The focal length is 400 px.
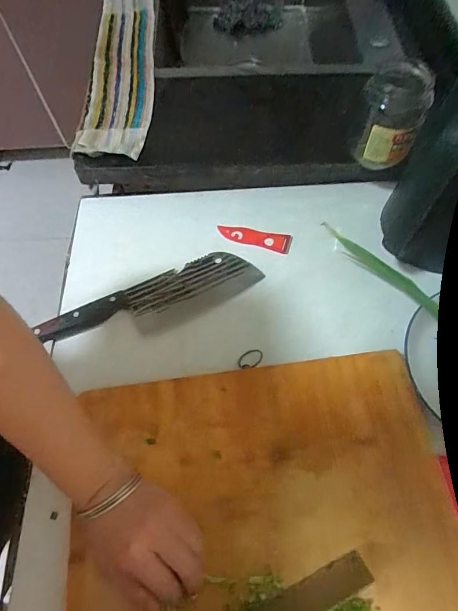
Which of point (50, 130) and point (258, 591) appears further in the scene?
point (50, 130)

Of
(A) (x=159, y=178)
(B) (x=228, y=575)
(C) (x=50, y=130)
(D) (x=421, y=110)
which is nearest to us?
(B) (x=228, y=575)

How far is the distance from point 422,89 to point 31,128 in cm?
145.9

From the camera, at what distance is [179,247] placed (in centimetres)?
56.2

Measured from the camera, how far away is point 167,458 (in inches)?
16.36

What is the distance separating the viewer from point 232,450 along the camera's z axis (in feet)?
1.37

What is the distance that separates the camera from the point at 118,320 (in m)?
0.52

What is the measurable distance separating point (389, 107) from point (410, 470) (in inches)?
15.87

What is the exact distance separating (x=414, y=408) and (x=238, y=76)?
1.793ft

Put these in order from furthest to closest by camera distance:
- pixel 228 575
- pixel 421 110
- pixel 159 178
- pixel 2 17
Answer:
1. pixel 2 17
2. pixel 159 178
3. pixel 421 110
4. pixel 228 575

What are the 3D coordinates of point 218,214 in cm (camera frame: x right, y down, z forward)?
(-1.6, -13.5, 58.9)

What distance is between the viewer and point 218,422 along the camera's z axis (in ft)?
1.41

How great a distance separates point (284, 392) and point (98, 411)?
0.673 ft

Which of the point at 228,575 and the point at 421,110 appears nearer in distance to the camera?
the point at 228,575

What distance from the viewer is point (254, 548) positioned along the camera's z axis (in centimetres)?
37.5

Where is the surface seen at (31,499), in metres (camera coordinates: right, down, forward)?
(-0.212, 0.208, 0.426)

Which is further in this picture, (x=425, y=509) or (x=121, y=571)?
(x=425, y=509)

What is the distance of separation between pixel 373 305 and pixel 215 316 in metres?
0.20

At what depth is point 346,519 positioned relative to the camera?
38.4 centimetres

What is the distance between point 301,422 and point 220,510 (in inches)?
4.70

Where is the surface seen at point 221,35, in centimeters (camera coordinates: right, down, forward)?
(-2.1, -73.3, 108.2)

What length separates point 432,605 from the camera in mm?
348

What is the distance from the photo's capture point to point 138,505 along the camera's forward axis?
13.64 inches
